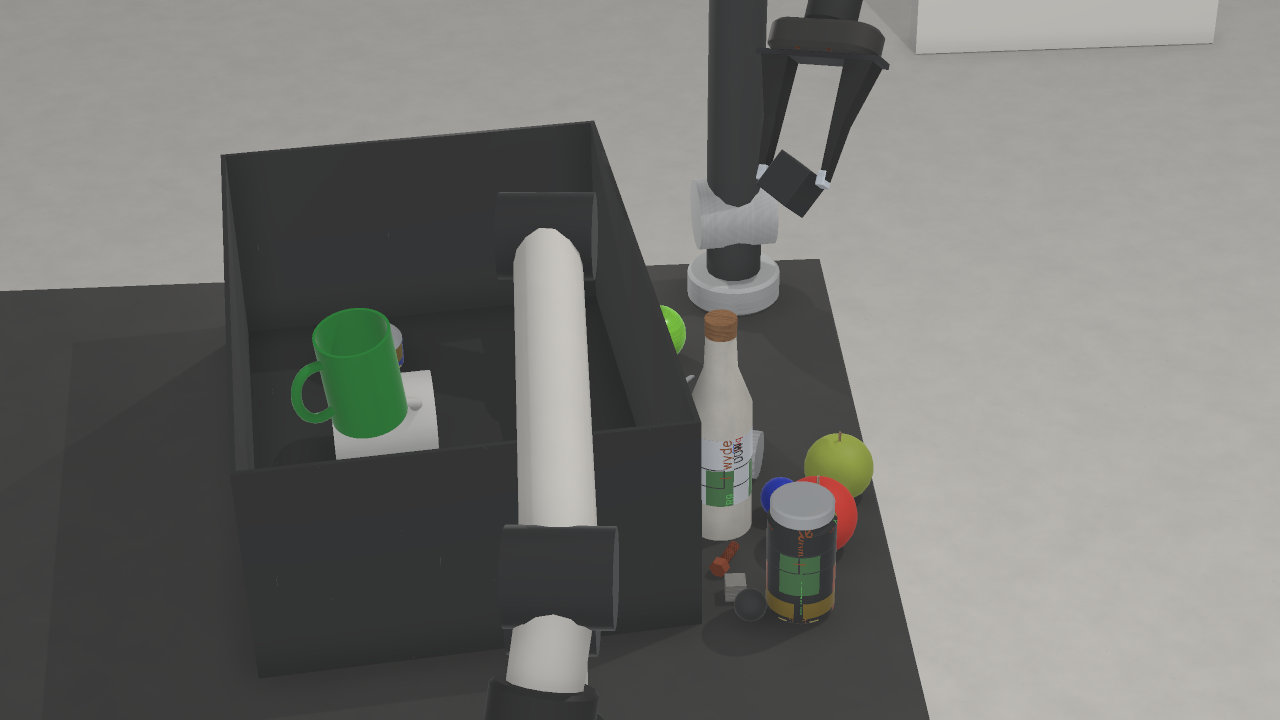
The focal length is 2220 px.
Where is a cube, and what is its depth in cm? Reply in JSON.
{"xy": [790, 183], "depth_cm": 207.5}
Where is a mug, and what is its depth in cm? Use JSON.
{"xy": [355, 375], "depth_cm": 206.9}
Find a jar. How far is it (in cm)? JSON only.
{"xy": [801, 552], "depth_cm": 196.7}
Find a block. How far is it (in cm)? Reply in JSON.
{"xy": [733, 585], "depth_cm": 203.7}
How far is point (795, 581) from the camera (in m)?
1.985
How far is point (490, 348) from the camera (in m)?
2.424
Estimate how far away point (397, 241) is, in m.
2.436
